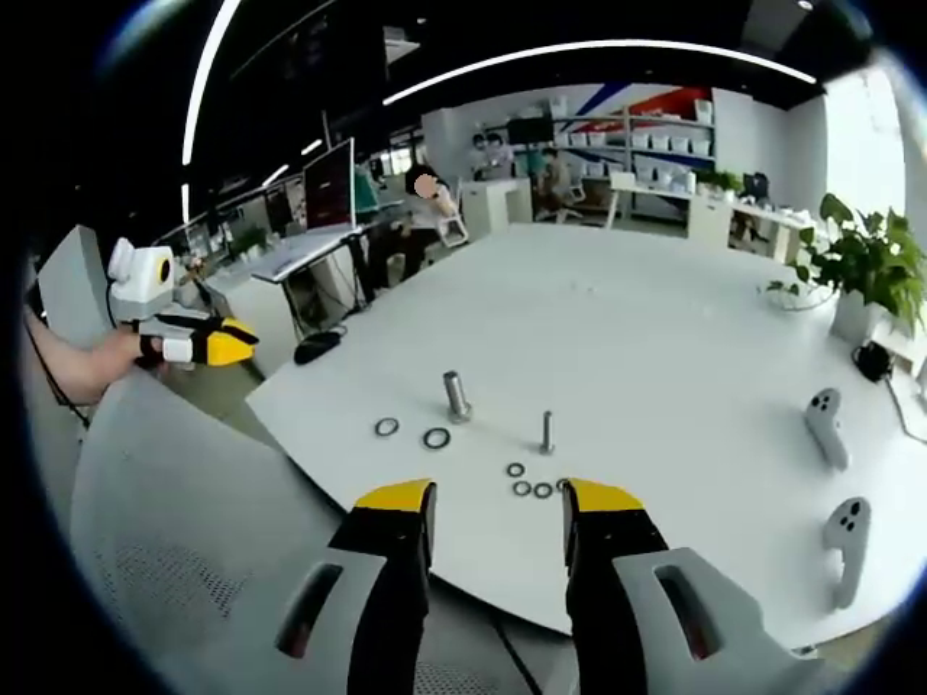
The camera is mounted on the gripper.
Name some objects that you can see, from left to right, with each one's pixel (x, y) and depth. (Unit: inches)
- black computer mouse: [313, 346]; 21.6 in
- black computer monitor: [328, 181]; 26.8 in
- metal washer ring: [387, 426]; 14.9 in
- large metal bolt: [459, 409]; 14.2 in
- black computer monitor: [532, 131]; 127.2 in
- green potted plant: [709, 183]; 85.5 in
- white cabinet: [710, 220]; 79.3 in

